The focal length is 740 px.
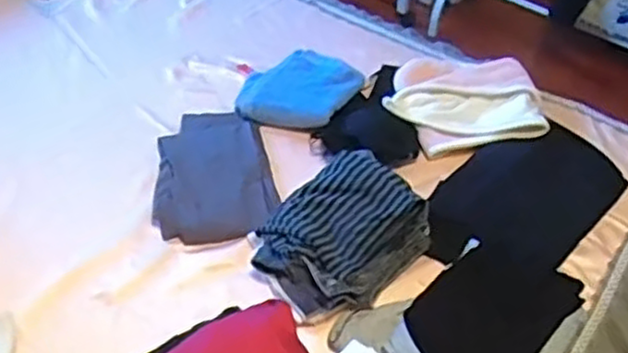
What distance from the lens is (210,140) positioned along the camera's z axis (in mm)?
1314

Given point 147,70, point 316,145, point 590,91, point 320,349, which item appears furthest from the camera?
point 590,91

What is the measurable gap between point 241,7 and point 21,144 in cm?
55.1

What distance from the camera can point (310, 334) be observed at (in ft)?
3.612

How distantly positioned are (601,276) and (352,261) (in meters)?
0.411

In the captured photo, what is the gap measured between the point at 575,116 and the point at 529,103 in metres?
0.114

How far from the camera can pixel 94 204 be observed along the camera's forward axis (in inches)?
50.04

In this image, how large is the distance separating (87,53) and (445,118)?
0.723 metres

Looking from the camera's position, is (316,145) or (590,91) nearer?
(316,145)

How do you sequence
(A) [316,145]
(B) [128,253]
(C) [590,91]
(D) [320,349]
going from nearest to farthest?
(D) [320,349]
(B) [128,253]
(A) [316,145]
(C) [590,91]

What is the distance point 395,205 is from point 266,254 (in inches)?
8.30

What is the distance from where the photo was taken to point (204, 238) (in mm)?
1186

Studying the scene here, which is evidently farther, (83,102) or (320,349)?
(83,102)

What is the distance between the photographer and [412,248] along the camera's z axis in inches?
45.72

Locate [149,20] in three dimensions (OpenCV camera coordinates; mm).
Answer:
(-351, -332, 1576)

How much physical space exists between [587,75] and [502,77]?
83.5 cm

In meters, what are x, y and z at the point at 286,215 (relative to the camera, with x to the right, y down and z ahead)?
(-0.042, 0.061, 1.143)

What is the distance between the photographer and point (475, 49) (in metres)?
2.305

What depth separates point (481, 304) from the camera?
1133mm

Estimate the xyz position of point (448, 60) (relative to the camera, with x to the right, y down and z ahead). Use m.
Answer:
(0.268, -0.231, 1.478)

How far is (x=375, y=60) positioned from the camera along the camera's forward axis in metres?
1.486

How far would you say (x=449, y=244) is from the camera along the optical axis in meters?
1.183
